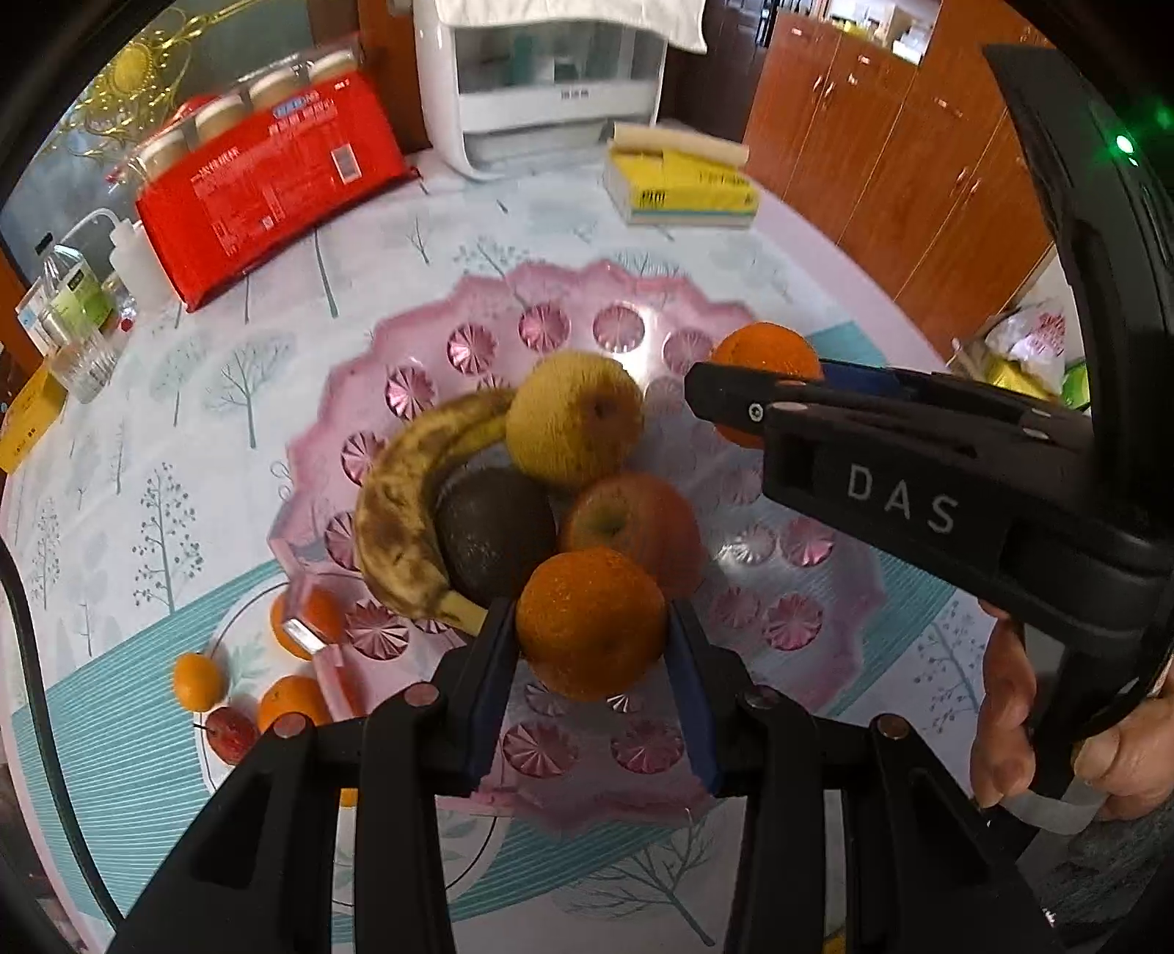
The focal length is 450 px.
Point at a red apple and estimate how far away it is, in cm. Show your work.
Position in the image: (637, 514)
Edges: (577, 498), (707, 558)
Apparent span = √((707 - 577)² + (558 - 498)²) = 143 px
Actual span ≈ 6.3 cm
Depth = focal length × actual span / apparent span = 450 × 6.3 / 143 = 19.8 cm
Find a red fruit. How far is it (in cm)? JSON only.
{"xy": [230, 733], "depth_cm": 15.8}
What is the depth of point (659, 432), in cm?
25.9
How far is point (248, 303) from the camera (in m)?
0.317
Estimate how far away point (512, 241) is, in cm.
35.3
